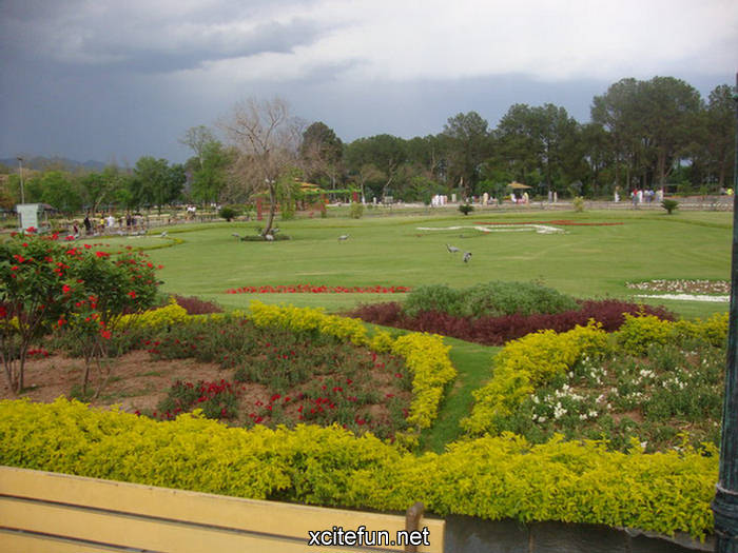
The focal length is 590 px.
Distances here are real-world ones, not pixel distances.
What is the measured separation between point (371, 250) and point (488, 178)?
53319mm

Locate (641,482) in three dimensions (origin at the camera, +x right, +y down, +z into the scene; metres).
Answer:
(1.32, 1.00, 2.86)

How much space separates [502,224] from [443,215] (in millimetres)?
10970

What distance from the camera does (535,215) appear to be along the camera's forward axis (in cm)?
4116

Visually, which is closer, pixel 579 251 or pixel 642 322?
pixel 642 322

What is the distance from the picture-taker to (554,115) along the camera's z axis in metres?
72.0

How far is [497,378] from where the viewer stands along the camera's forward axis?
507cm

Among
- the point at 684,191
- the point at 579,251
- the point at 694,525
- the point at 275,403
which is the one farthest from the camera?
the point at 684,191

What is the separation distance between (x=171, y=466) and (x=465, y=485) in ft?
5.05

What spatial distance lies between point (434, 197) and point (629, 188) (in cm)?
2728

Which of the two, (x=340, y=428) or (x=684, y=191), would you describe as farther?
(x=684, y=191)

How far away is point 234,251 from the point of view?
2720cm

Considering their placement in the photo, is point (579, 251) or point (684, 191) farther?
point (684, 191)

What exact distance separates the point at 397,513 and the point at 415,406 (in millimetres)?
1844

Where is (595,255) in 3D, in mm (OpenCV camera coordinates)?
(7738, -721, 20266)

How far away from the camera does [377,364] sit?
20.5 ft

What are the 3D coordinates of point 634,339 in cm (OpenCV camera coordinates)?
(270, 64, 603)

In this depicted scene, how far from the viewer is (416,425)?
479cm

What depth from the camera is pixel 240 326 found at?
7523 millimetres

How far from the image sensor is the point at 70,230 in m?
39.9

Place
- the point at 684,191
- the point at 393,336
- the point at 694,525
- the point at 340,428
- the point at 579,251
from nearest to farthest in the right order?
the point at 694,525
the point at 340,428
the point at 393,336
the point at 579,251
the point at 684,191

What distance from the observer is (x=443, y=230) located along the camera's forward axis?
3278 centimetres

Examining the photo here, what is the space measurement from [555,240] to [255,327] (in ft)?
67.3
